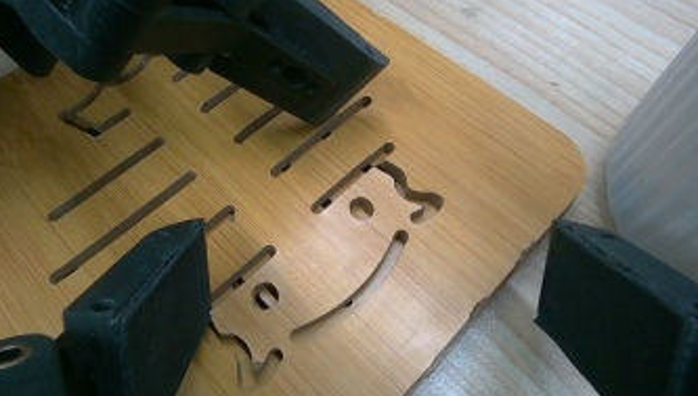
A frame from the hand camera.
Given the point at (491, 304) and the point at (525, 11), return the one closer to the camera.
The point at (491, 304).
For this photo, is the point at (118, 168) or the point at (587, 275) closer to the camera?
The point at (587, 275).
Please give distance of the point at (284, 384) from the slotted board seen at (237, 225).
3.9 cm.
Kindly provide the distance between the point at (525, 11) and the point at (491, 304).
11.1 cm.
